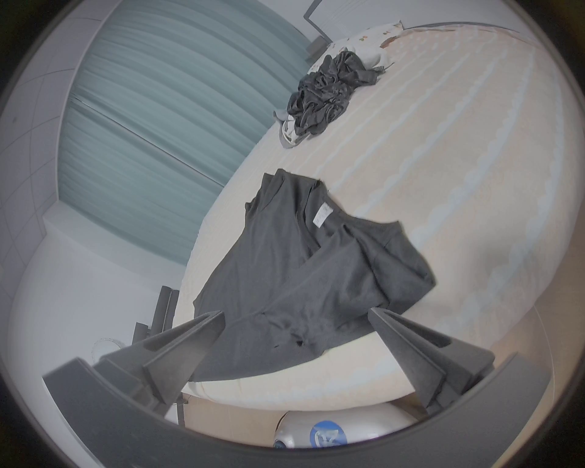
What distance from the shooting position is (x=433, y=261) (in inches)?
4.22

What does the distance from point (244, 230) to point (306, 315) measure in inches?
12.67

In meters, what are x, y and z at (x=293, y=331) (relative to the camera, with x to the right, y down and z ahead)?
(0.002, 0.110, 0.161)

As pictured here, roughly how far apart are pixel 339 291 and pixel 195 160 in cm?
182.9

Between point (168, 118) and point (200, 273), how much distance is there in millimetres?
1539

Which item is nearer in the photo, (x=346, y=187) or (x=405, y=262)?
(x=405, y=262)

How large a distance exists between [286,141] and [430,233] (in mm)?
479

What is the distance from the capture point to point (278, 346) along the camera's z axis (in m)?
0.179

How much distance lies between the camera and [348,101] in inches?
13.50

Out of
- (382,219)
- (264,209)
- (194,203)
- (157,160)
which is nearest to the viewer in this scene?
(382,219)

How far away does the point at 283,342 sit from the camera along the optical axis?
0.168 metres

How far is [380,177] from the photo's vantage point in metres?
0.186

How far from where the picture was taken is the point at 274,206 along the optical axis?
357 millimetres

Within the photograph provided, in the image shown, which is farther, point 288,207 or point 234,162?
point 234,162

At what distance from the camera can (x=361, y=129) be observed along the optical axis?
255 mm

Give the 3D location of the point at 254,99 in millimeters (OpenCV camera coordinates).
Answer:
(-351, -1244, 1165)

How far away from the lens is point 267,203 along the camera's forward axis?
1.273 feet

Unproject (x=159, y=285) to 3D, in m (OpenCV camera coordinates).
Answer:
(-1.988, 0.758, 1.850)

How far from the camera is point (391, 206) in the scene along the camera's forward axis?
160 millimetres

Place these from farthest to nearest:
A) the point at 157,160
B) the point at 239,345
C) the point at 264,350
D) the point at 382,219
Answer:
1. the point at 157,160
2. the point at 239,345
3. the point at 264,350
4. the point at 382,219

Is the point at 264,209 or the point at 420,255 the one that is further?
the point at 264,209

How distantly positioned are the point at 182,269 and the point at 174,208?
45.86 inches

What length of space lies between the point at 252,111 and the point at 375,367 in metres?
1.759
